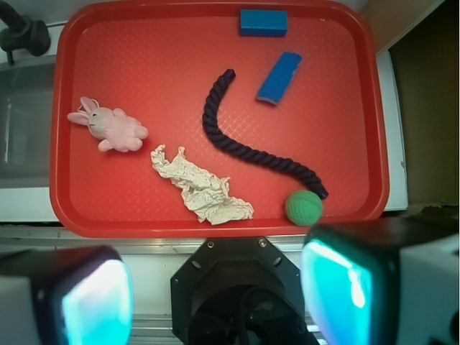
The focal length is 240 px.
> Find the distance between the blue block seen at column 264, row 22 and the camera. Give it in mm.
approx. 291 mm
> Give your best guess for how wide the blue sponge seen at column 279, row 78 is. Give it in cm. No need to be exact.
approx. 3 cm
